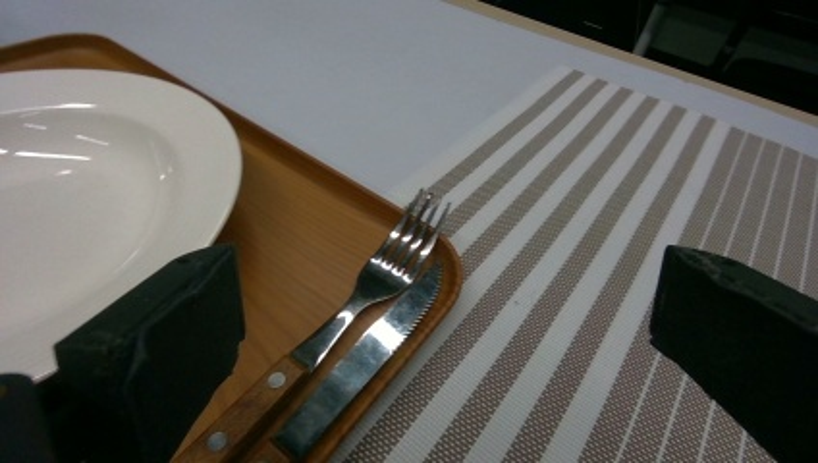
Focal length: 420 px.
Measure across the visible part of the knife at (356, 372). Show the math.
True size ~ 1.4 cm
Endpoints: (342, 360), (368, 383)
Size in pixels = sqrt((368 - 342)**2 + (383 - 360)**2) = 35 px
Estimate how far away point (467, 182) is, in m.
0.265
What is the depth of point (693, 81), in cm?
39.4
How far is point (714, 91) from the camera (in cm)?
37.8
